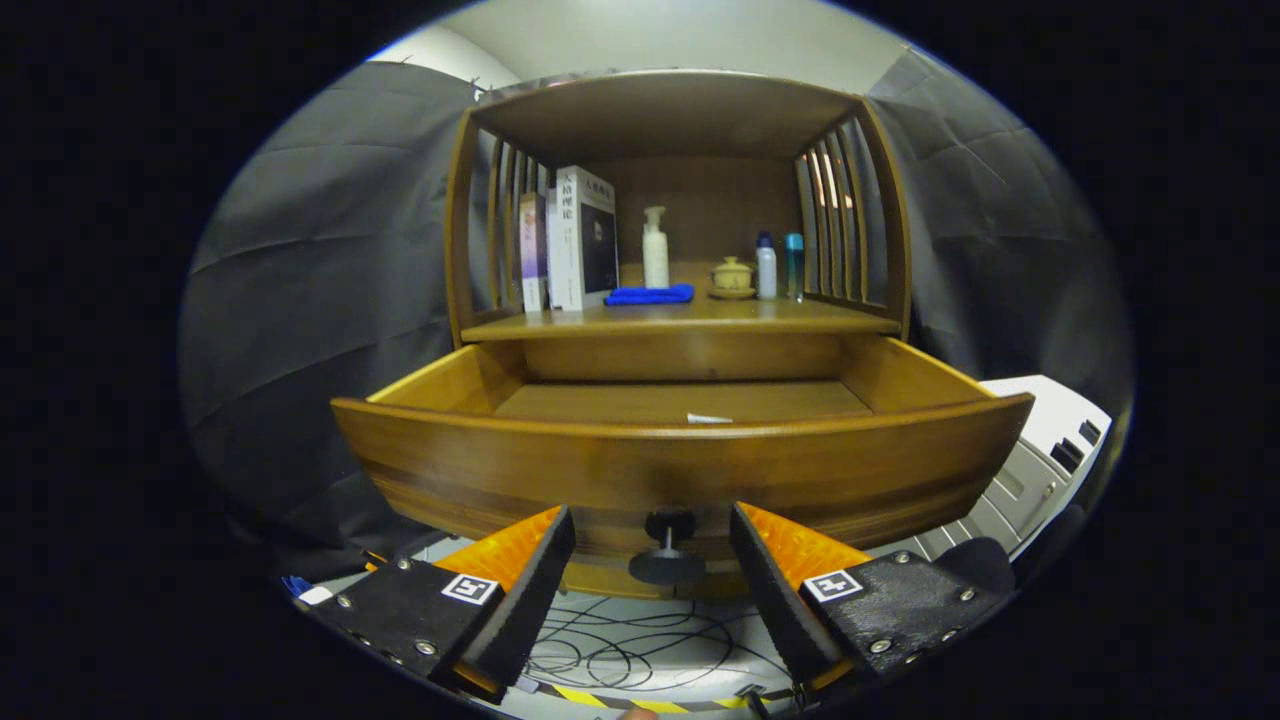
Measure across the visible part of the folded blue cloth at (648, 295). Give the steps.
Real size ~ 14.6 cm
Edges: (605, 298), (694, 293)
Apparent size = sqrt((694 - 605)**2 + (298 - 293)**2) = 89 px
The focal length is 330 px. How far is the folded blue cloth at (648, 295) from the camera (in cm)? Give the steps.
Depth = focal length * real size / apparent size = 330 * 14.6 / 89 = 54.1 cm
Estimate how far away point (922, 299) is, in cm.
80.0
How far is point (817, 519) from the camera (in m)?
0.154
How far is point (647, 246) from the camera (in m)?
0.535
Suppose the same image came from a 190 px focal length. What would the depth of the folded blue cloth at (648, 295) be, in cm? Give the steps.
Depth = focal length * real size / apparent size = 190 * 14.6 / 89 = 31.2 cm
